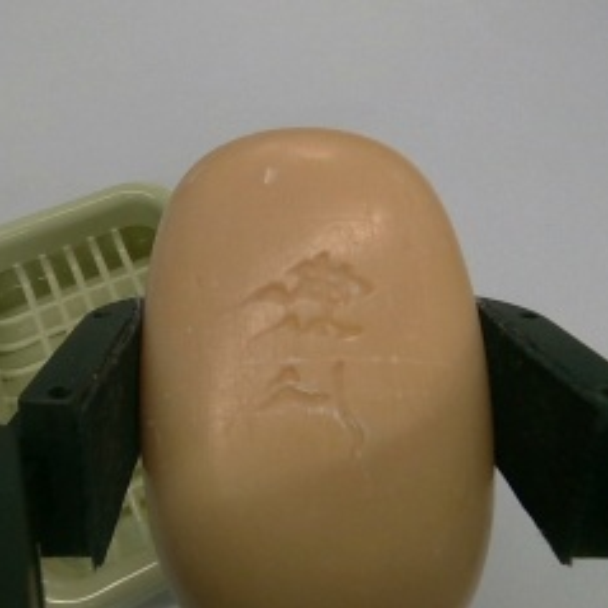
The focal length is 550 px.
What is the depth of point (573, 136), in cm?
25.0
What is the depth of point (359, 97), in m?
0.259
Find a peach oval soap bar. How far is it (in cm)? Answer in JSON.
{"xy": [319, 428], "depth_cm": 7.4}
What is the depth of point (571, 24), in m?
0.289
